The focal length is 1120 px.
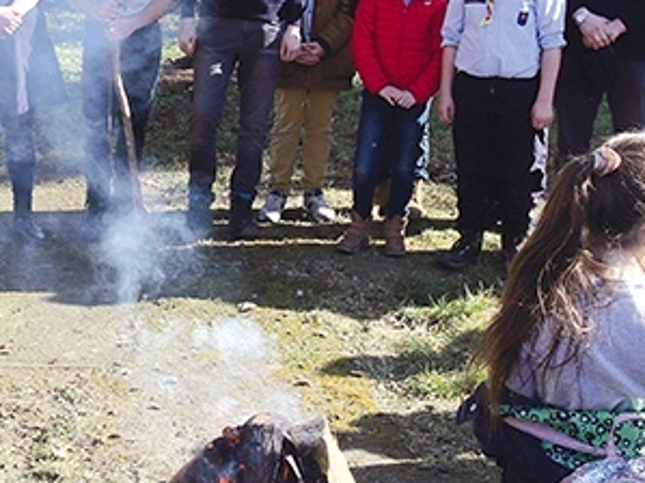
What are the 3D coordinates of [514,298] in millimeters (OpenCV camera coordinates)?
(463, 137, 2809)

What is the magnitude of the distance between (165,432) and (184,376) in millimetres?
507

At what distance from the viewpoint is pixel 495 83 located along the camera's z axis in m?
5.70

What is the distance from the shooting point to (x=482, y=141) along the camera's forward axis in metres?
5.92

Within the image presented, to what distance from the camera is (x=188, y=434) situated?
14.4 ft

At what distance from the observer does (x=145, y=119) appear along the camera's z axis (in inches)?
253

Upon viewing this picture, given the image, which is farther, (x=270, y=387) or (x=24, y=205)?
(x=24, y=205)

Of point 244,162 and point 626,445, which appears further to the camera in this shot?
point 244,162

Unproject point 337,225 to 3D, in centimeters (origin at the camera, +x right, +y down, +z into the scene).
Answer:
(9, -10, 683)

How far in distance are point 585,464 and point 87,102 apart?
4.24 meters

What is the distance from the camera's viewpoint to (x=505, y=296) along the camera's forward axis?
9.32 feet

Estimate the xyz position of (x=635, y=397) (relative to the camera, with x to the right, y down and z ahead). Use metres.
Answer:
(0.73, 0.37, 2.77)

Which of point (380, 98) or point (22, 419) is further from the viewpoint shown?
point (380, 98)

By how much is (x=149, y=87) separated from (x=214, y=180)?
0.84 m

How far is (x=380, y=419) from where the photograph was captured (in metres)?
4.66

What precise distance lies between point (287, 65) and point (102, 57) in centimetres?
113

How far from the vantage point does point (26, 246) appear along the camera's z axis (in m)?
6.24

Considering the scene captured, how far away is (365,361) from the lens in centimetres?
516

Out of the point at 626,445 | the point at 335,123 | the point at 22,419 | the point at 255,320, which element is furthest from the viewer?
the point at 335,123

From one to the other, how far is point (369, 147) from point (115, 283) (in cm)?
158

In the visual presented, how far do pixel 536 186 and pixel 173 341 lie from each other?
2.09m

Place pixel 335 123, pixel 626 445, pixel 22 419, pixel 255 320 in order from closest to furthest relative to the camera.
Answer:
pixel 626 445 → pixel 22 419 → pixel 255 320 → pixel 335 123

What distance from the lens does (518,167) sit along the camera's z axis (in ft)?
19.3
